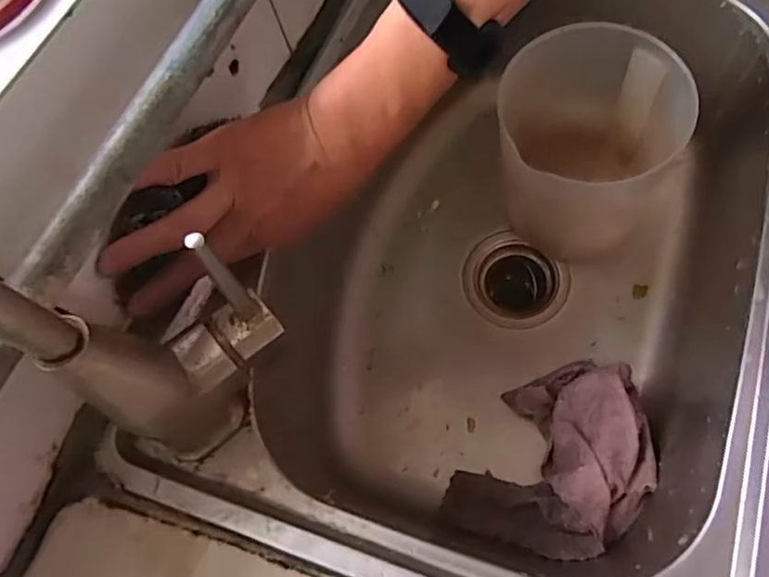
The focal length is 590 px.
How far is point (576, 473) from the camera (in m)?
0.465
